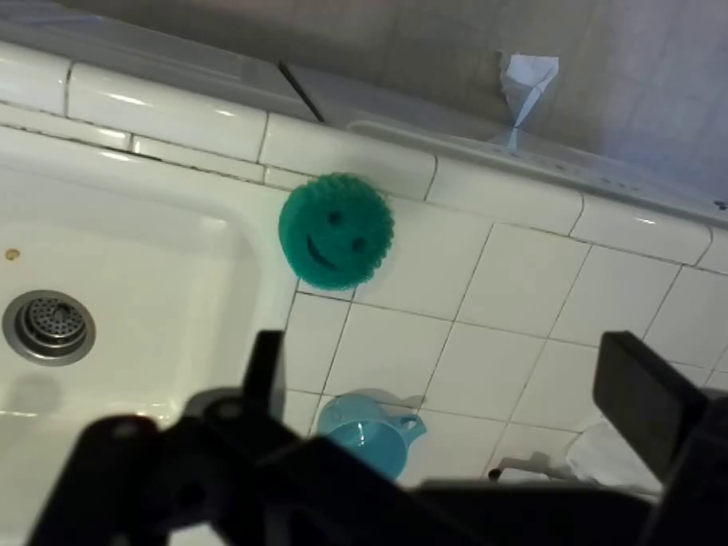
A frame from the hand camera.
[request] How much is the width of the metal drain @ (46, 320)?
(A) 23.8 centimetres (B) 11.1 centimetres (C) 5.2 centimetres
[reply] (B) 11.1 centimetres
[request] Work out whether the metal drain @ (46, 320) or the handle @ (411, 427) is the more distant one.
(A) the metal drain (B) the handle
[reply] (A) the metal drain
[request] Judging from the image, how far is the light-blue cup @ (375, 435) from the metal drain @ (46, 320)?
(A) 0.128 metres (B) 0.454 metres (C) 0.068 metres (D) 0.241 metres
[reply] (B) 0.454 metres
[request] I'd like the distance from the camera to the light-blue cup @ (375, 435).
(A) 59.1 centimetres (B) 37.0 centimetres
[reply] (A) 59.1 centimetres
